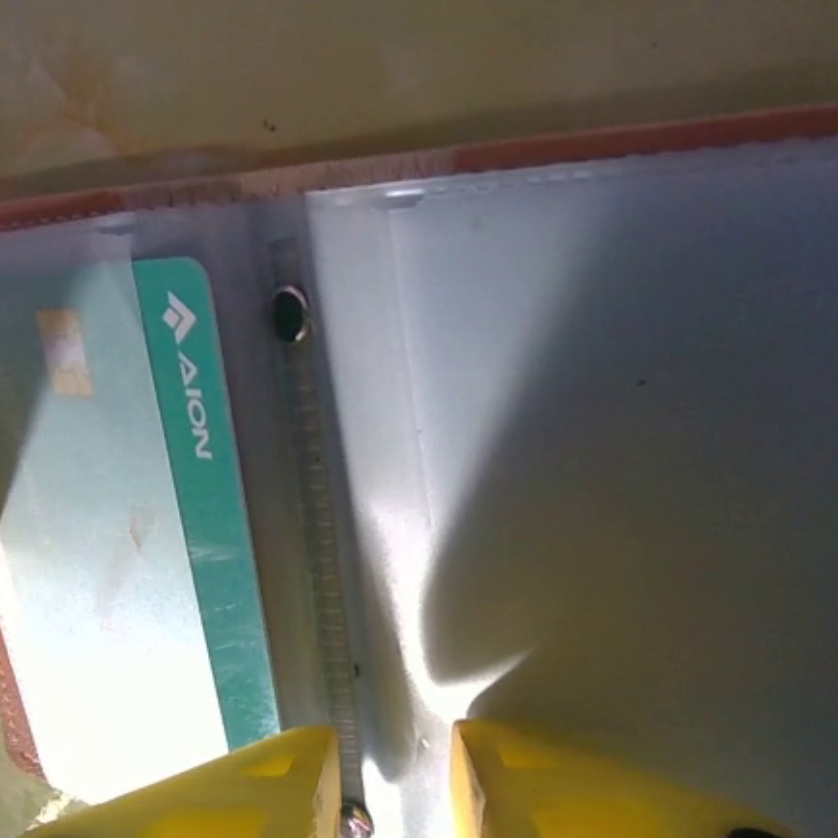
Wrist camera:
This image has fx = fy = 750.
### Does moving the teal card seen at (x=128, y=560) a short way to the left in the image take it farther from the sleeve seen at (x=630, y=483)?
yes

### If this photo were converted to a disparity image with closer points shown lighter, which would be lighter, the sleeve seen at (x=630, y=483) or the teal card seen at (x=128, y=560)?
the sleeve

### Suppose a laser rangefinder on the camera measures both. Which reflection returns later, the teal card seen at (x=128, y=560) or the sleeve seen at (x=630, y=483)?
the teal card

### Looking at this photo, which side of the sleeve seen at (x=630, y=483) holds the teal card seen at (x=128, y=560), right or left?
left

